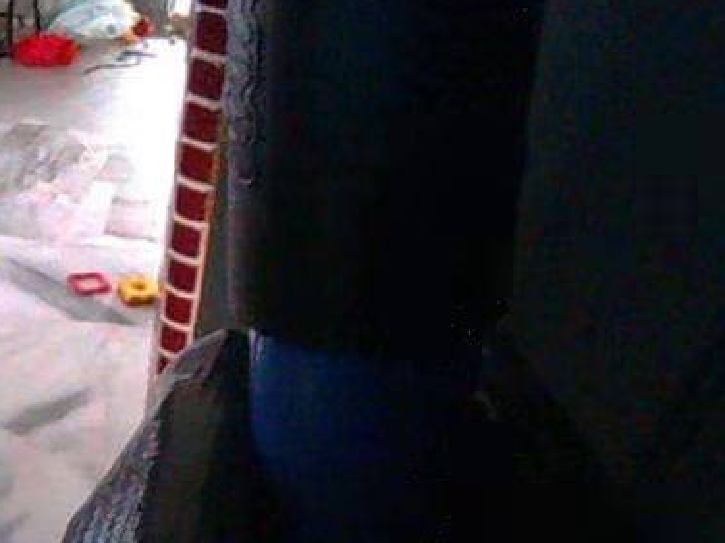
In this image, the depth of the point at (14, 497) is roughly 39.3 inches.
Seen from the camera, the point at (670, 403) lies at a depth of 11.2 inches.
The distance between the lens and the point at (456, 478) is 2.6 inches.
A string stretched from the point at (14, 497) to the point at (268, 540) would measure 42.5 inches.
The nearer to the camera, of the point at (673, 114) and the point at (280, 183), is the point at (280, 183).
The estimated depth of the point at (268, 540) from the camera is 2.6 inches.
The point at (456, 478) lies at a distance from the point at (280, 183) of about 1.1 inches.
